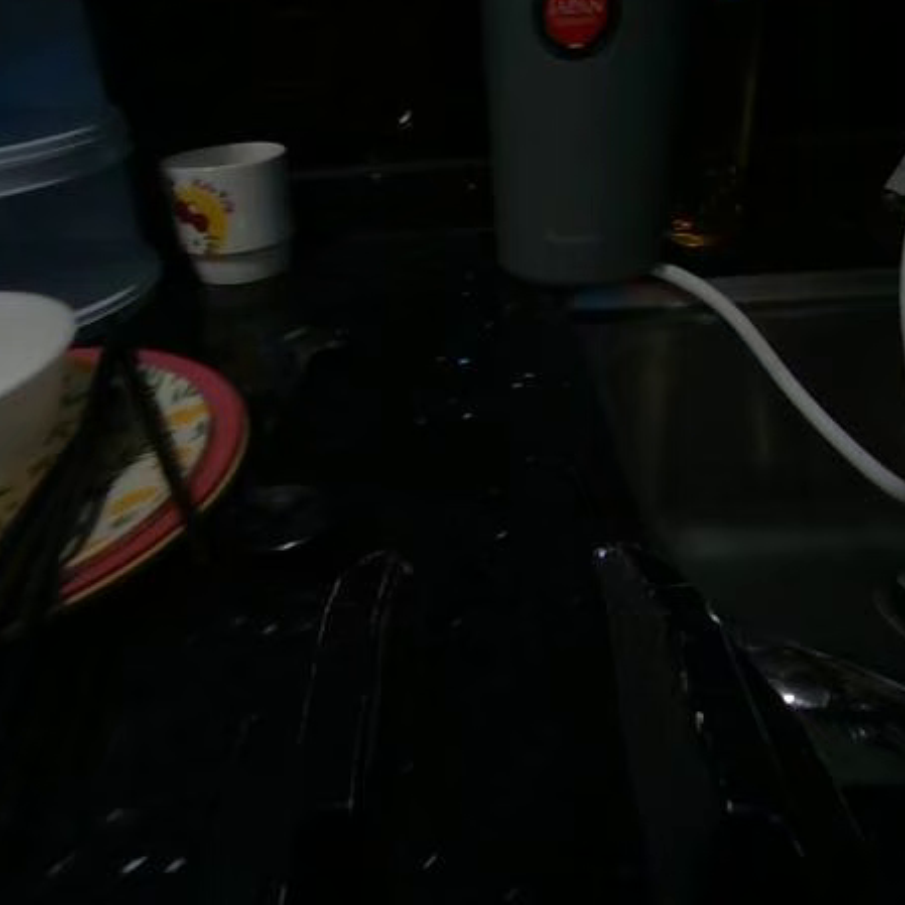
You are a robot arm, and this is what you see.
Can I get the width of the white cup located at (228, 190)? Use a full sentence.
A gripper closing on the white cup located at (228, 190) needs an opening of about 7.8 centimetres.
